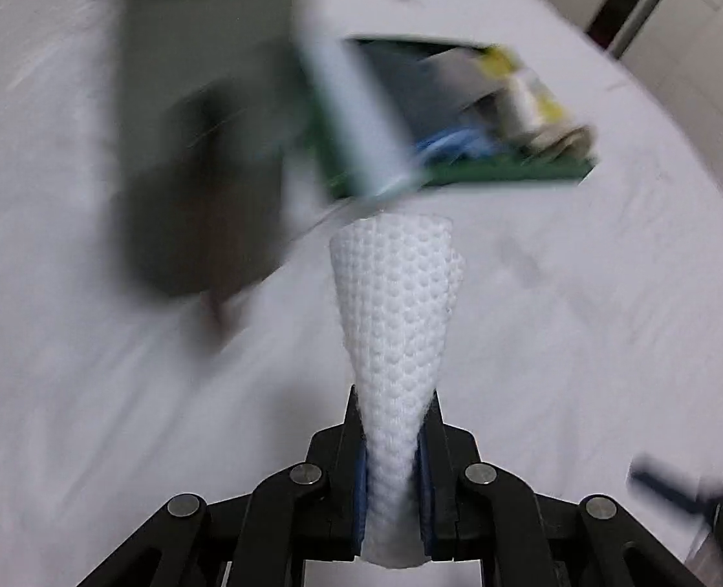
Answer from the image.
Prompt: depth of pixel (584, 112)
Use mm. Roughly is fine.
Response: about 405 millimeters

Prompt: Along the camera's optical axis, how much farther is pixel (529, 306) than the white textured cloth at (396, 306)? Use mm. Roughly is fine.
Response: about 148 millimeters

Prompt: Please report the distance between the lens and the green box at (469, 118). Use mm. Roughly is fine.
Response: about 283 millimeters

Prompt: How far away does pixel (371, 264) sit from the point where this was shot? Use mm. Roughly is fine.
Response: about 102 millimeters

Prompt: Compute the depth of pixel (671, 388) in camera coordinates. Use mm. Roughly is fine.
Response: about 243 millimeters

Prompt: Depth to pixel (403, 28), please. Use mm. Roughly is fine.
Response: about 397 millimeters

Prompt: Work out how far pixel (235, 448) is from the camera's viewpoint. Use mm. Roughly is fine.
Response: about 175 millimeters

